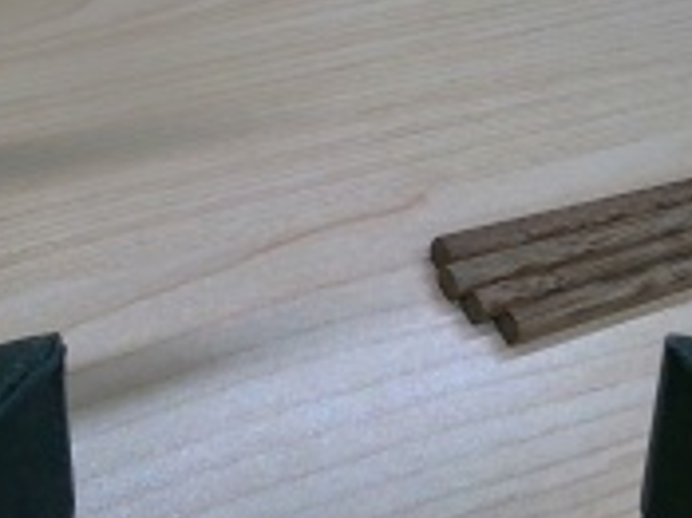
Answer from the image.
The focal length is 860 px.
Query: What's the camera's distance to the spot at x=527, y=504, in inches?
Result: 6.2 inches.
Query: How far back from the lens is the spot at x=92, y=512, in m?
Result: 0.138 metres.
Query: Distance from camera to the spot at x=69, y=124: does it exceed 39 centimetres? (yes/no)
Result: No.
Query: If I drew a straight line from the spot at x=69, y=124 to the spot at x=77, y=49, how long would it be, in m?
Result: 0.027 metres.
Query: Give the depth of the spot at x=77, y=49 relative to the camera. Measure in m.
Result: 0.211 metres.
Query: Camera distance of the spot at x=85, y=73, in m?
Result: 0.206 metres.
